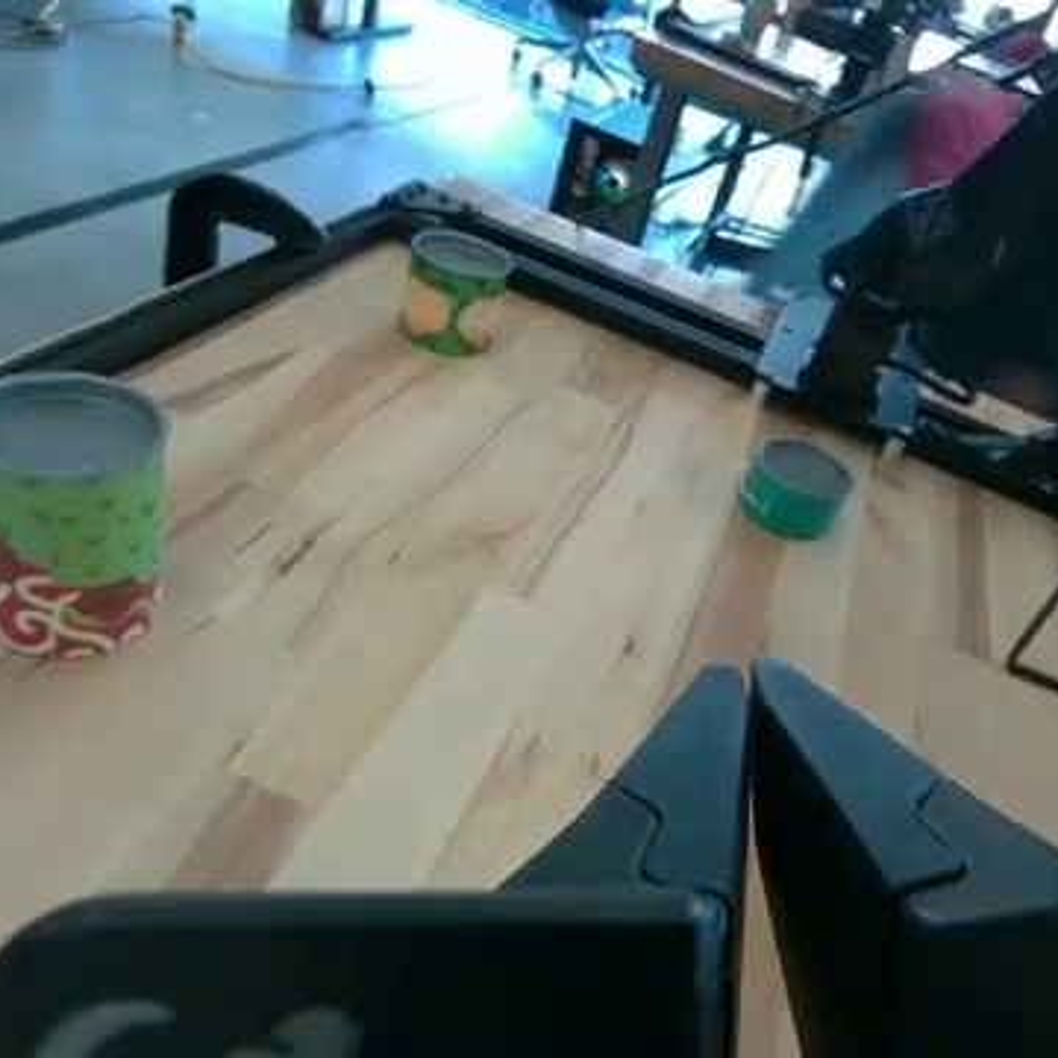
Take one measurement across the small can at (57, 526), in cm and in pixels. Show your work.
Real span ~ 10.3 cm
Opposite edges: (57, 374), (57, 656)
Span in pixels = 656 - 374 = 282 px
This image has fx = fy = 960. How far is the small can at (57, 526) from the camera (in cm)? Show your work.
Depth = focal length * real span / span in pixels = 960 * 10.3 / 282 = 35.1 cm
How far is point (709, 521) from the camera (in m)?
0.565
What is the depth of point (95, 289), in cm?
218.8
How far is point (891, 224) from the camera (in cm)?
62.0
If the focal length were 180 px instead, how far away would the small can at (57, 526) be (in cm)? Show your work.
Depth = focal length * real span / span in pixels = 180 * 10.3 / 282 = 6.6 cm
